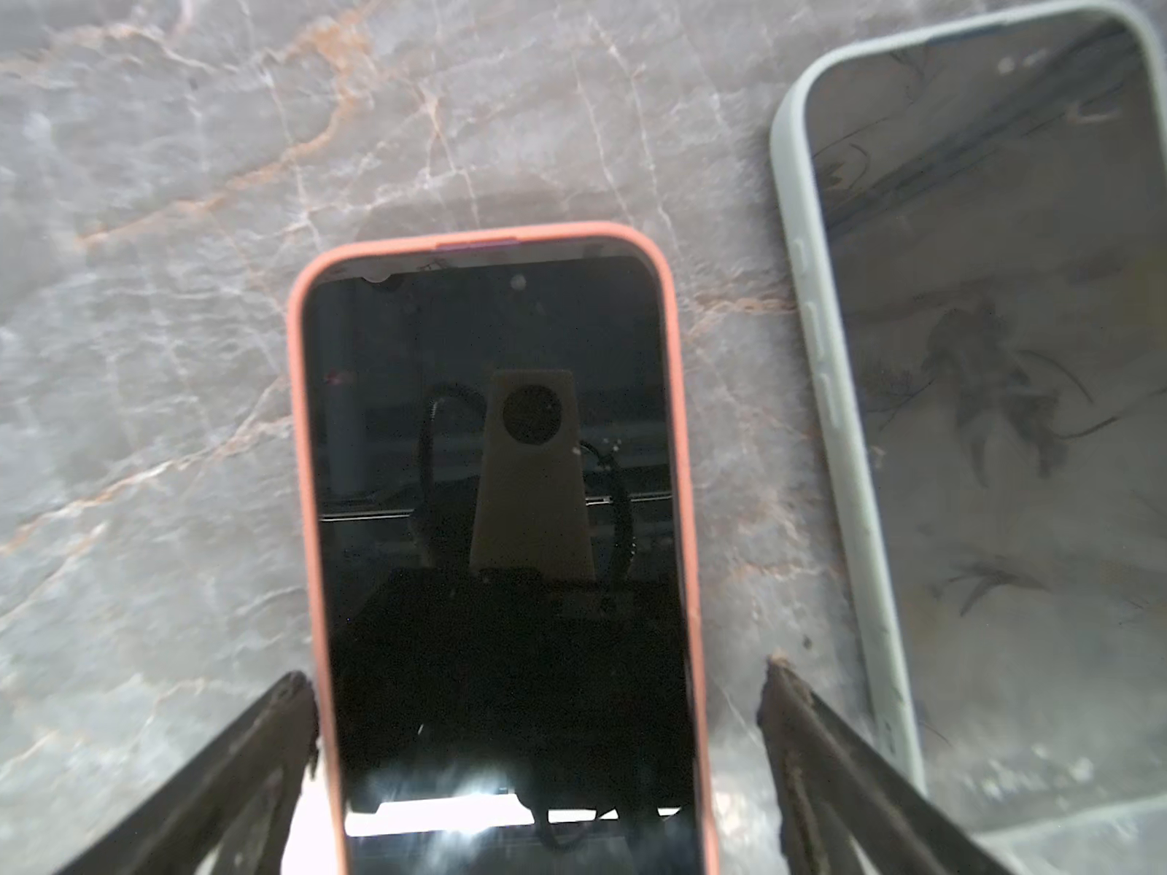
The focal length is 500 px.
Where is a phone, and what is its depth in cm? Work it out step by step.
Pixel: (494, 478)
Opposite edges: (308, 573), (694, 544)
Span in the image = √((694 - 308)² + (573 - 544)²) = 387 px
Actual span ≈ 7.5 cm
Distance = focal length × actual span / span in the image = 500 × 7.5 / 387 = 9.7 cm
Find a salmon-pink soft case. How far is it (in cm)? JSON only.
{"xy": [329, 727], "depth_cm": 9.7}
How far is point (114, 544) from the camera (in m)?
0.104
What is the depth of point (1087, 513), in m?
0.099
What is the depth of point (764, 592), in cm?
10.7
